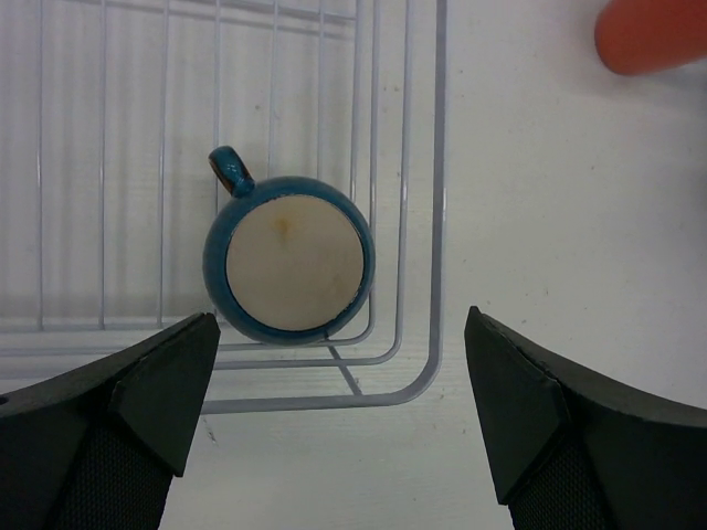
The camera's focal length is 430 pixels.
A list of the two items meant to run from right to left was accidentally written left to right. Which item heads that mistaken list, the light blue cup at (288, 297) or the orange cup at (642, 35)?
the light blue cup
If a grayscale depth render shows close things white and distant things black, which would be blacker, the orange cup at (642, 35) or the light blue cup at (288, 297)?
the orange cup
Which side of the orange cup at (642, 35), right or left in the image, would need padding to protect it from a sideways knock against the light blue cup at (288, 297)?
left
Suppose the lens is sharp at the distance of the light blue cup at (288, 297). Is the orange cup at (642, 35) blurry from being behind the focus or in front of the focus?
behind the focus
